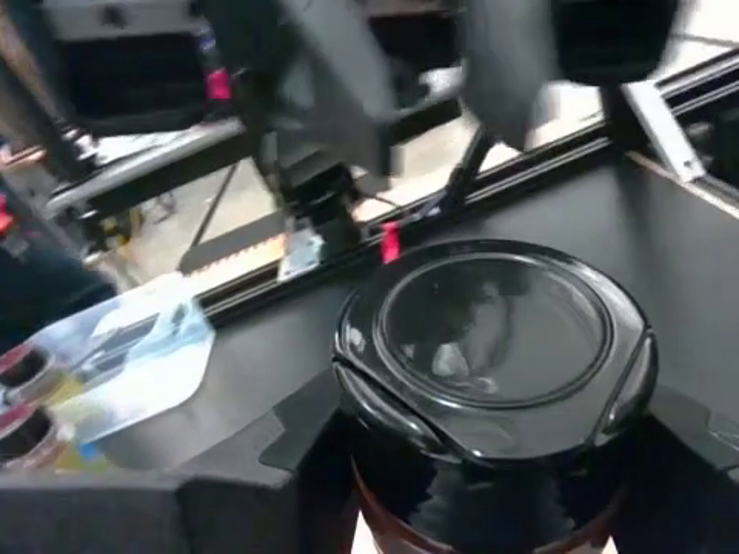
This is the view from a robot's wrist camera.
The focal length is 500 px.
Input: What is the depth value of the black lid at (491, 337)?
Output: 7.1 cm.
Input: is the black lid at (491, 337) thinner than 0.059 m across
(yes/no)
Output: Yes.
